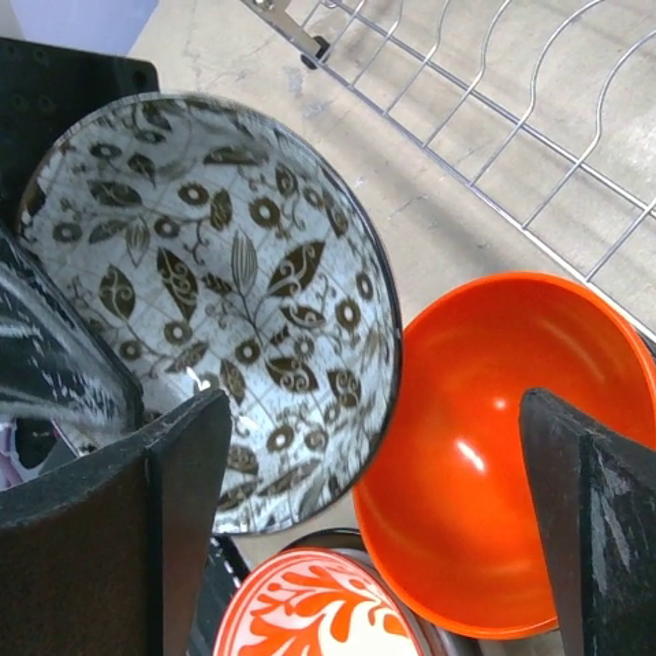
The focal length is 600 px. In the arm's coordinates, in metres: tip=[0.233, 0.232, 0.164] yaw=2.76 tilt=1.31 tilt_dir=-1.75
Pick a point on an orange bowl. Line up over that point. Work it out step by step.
Orange bowl: at (521, 331)
Going straight down, the gripper lands at: (375, 398)
Error right in the picture ≈ 0.010 m
Error up in the picture ≈ 0.037 m
Picture right, in the arm's axes = (cos(yaw), sin(yaw)) = (cos(2.76), sin(2.76)) = (-0.928, 0.372)
Picture up, in the arm's axes = (-sin(yaw), cos(yaw)) = (-0.372, -0.928)
Move = error right * picture right + error up * picture up = 0.010 * (-0.928, 0.372) + 0.037 * (-0.372, -0.928) = (-0.023, -0.031) m
Target = tip + move = (0.233, 0.232) + (-0.023, -0.031) = (0.210, 0.201) m
Distance to move = sqrt((-0.023)^2 + (-0.031)^2) = 0.039 m
Already lined up (within 0.02 m)? 0.039 >= 0.02, so no
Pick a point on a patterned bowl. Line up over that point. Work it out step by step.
Patterned bowl: at (198, 235)
Going straight down, the gripper lands at: (375, 398)
Error right in the picture ≈ -0.041 m
Error up in the picture ≈ 0.047 m
Picture right, in the arm's axes = (cos(yaw), sin(yaw)) = (cos(2.76), sin(2.76)) = (-0.928, 0.372)
Picture up, in the arm's axes = (-sin(yaw), cos(yaw)) = (-0.372, -0.928)
Move = error right * picture right + error up * picture up = -0.041 * (-0.928, 0.372) + 0.047 * (-0.372, -0.928) = (0.021, -0.059) m
Target = tip + move = (0.233, 0.232) + (0.021, -0.059) = (0.254, 0.173) m
Distance to move = sqrt(0.021^2 + (-0.059)^2) = 0.063 m
Already lined up (within 0.02 m)? 0.063 >= 0.02, so no
